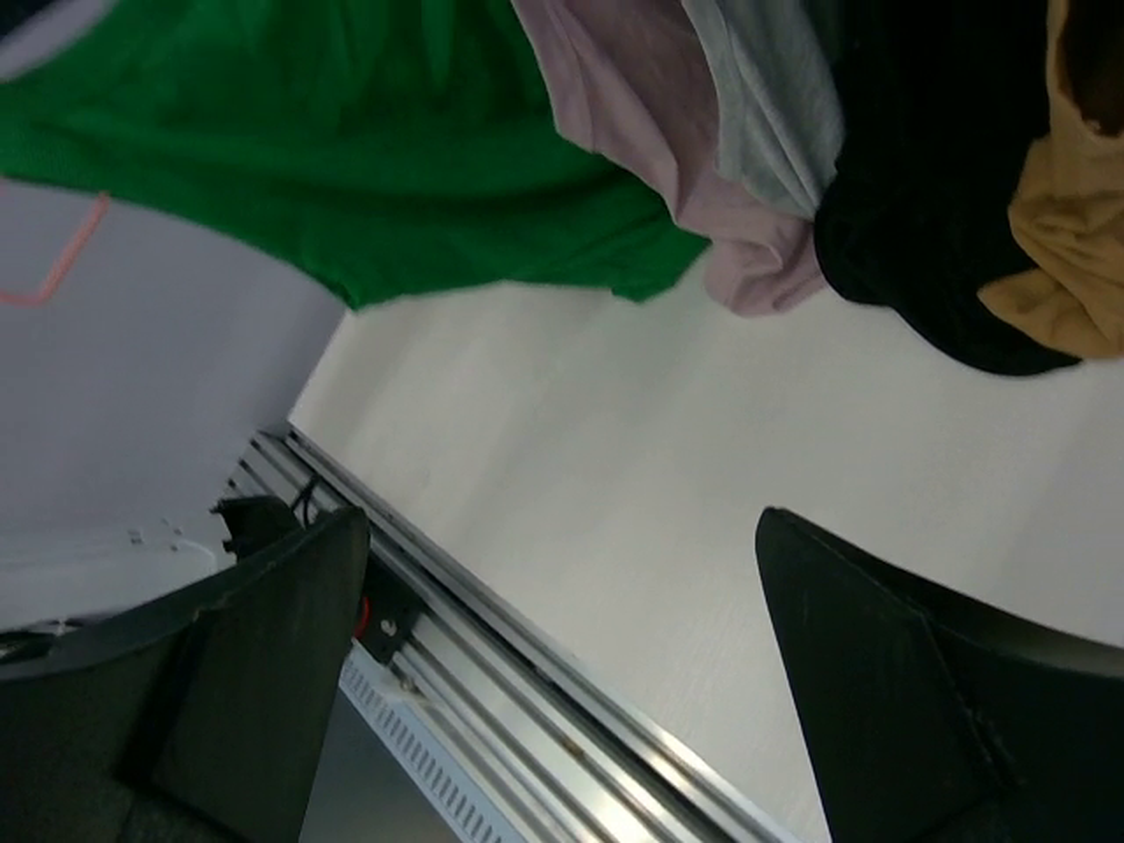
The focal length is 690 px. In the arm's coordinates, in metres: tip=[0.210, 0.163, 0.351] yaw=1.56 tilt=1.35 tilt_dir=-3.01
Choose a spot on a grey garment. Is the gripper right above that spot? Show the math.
Grey garment: pixel (770, 51)
Going straight down, the gripper lands at: (881, 659)
Offset right in the picture ≈ 0.034 m, after correcting for the viewing angle (in raw pixels, the point is left of the landing spot)
Offset up in the picture ≈ 0.312 m
Picture right, in the arm's axes = (cos(yaw), sin(yaw)) = (cos(1.56), sin(1.56)) = (0.011, 1.000)
Picture up, in the arm's axes = (-sin(yaw), cos(yaw)) = (-1.000, 0.011)
Move = offset right · picture right + offset up · picture up = 0.034 · (0.011, 1.000) + 0.312 · (-1.000, 0.011) = (-0.312, 0.037) m
Target = tip + move = (0.210, 0.163) + (-0.312, 0.037) = (-0.102, 0.200) m
Distance to move = √((-0.312)² + 0.037²) = 0.314 m
Lined up (within 0.02 m)? 0.314 ≥ 0.02, so no
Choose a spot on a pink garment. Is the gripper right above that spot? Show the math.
Pink garment: pixel (622, 62)
Going straight down, the gripper lands at: (881, 659)
Offset right in the picture ≈ -0.059 m
Offset up in the picture ≈ 0.367 m
Picture right, in the arm's axes = (cos(yaw), sin(yaw)) = (cos(1.56), sin(1.56)) = (0.011, 1.000)
Picture up, in the arm's axes = (-sin(yaw), cos(yaw)) = (-1.000, 0.011)
Move = offset right · picture right + offset up · picture up = -0.059 · (0.011, 1.000) + 0.367 · (-1.000, 0.011) = (-0.368, -0.055) m
Target = tip + move = (0.210, 0.163) + (-0.368, -0.055) = (-0.158, 0.108) m
Distance to move = √((-0.368)² + (-0.055)²) = 0.372 m
Lined up (within 0.02 m)? 0.372 ≥ 0.02, so no
